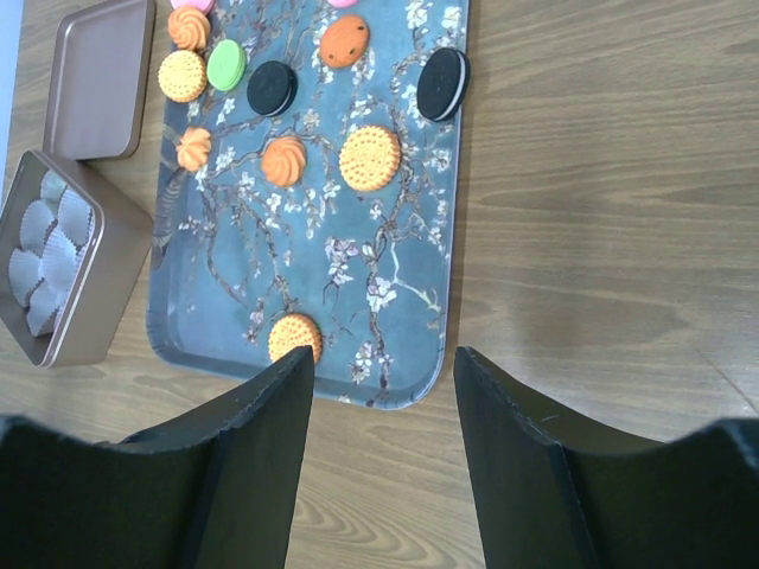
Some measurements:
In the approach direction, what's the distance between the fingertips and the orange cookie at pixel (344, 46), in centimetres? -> 28.9
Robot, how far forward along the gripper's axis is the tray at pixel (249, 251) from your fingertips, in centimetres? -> 19.8
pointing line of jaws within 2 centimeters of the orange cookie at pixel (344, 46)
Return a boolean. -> False
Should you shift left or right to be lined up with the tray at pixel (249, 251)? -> left
